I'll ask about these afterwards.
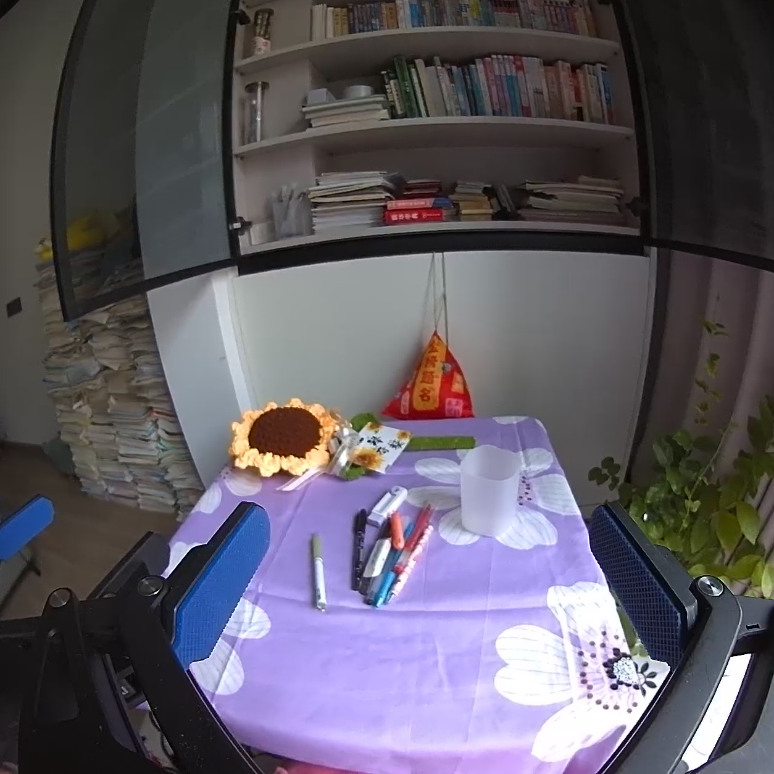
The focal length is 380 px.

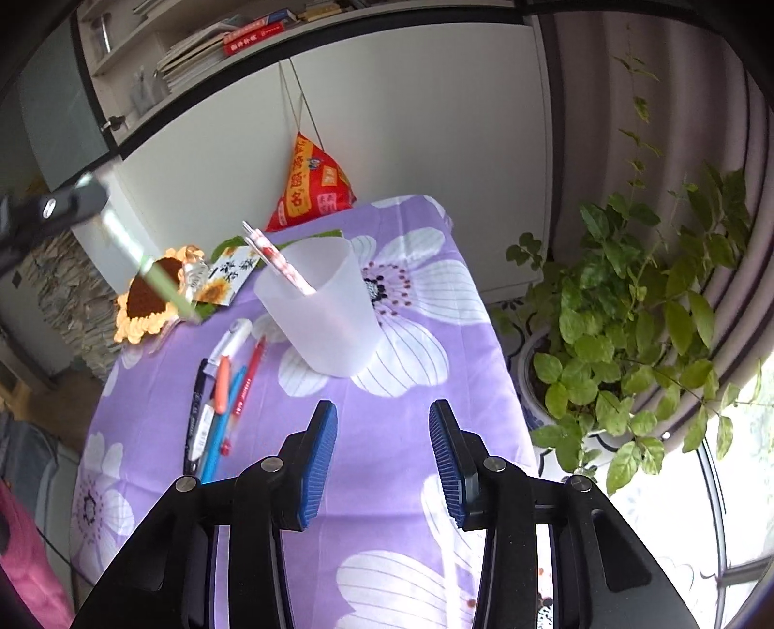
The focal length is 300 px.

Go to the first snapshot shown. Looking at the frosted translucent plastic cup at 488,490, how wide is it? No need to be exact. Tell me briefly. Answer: Width-wise, the frosted translucent plastic cup at 488,490 comes in at 0.07 m.
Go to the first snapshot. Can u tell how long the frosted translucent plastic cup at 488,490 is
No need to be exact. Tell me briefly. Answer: In real life, the frosted translucent plastic cup at 488,490 is about 0.12 m long.
